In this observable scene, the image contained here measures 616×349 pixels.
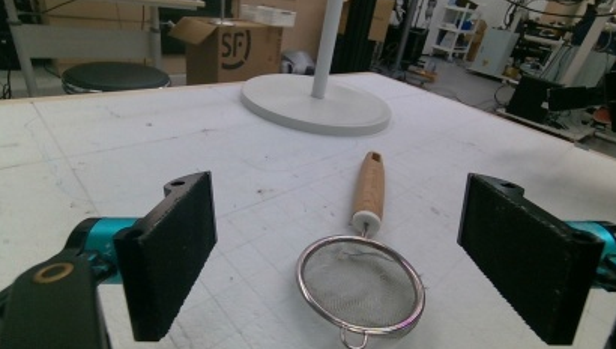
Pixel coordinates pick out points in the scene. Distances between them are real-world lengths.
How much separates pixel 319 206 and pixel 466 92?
3.60 metres

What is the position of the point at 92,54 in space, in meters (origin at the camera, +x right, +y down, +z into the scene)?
(-1.130, -0.626, 1.693)

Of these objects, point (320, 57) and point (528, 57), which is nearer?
point (320, 57)

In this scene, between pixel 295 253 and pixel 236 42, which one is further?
pixel 236 42

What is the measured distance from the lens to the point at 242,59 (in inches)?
71.97

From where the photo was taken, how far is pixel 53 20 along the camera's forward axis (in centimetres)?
184.3

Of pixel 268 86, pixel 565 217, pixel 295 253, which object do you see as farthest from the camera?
pixel 268 86

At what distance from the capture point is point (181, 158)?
284mm

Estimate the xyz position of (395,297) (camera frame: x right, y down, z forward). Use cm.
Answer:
(5.1, 7.2, 19.0)

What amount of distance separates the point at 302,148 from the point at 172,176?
0.441 feet

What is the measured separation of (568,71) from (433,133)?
9.980ft

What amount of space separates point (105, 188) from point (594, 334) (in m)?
0.33

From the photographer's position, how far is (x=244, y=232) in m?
0.22

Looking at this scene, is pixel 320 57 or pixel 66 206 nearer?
pixel 66 206

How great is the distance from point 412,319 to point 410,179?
0.577 ft

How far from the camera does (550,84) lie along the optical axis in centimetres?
246.6

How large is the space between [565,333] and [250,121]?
0.35 m

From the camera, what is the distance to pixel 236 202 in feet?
0.80

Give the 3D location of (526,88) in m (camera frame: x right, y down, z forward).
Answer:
(1.731, -0.684, 2.575)

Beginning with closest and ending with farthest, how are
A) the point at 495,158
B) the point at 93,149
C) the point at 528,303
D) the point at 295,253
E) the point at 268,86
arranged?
1. the point at 528,303
2. the point at 295,253
3. the point at 93,149
4. the point at 495,158
5. the point at 268,86

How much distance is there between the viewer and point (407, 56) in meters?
3.60

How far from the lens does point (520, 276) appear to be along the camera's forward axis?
3.06 inches

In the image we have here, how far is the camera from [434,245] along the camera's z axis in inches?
9.29
